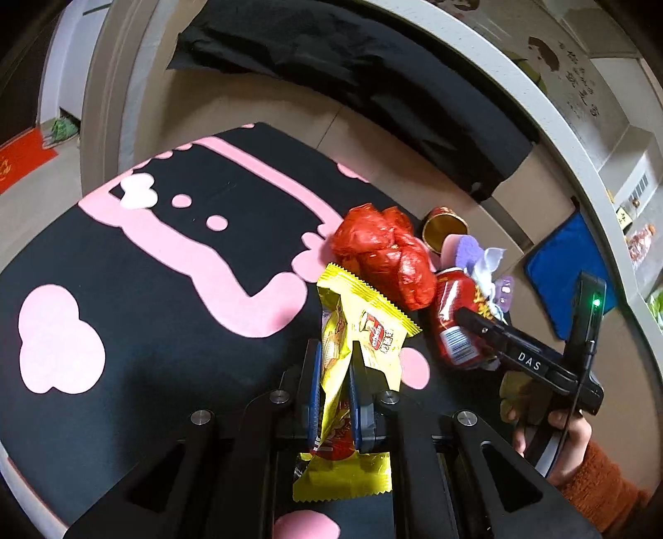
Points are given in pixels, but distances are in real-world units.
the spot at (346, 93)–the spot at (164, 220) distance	32.3 centimetres.
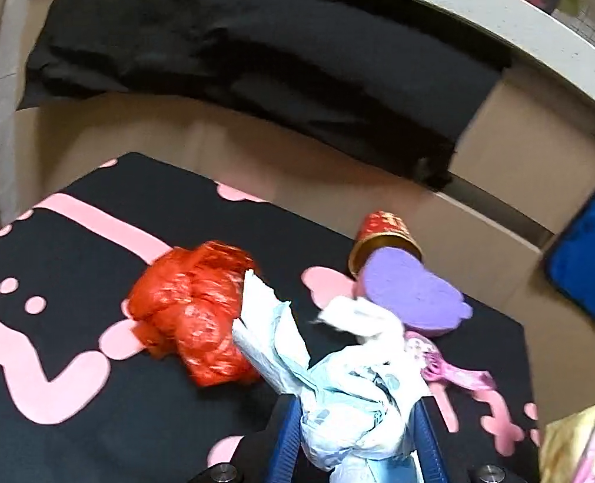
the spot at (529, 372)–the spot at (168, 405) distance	36.7 centimetres.
